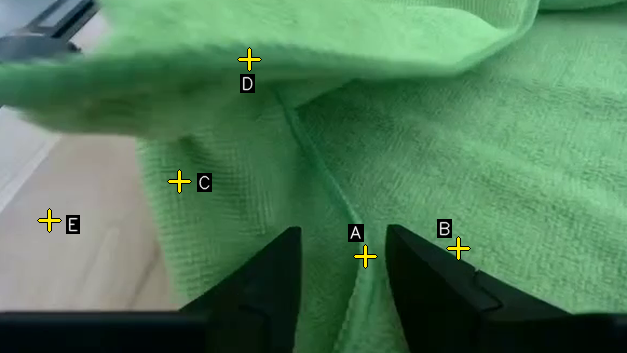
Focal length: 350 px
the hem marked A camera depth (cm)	10.9
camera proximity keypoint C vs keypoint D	keypoint D
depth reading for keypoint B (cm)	11.7
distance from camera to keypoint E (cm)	12.9
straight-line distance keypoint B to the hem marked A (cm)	3.3
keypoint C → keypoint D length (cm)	4.7
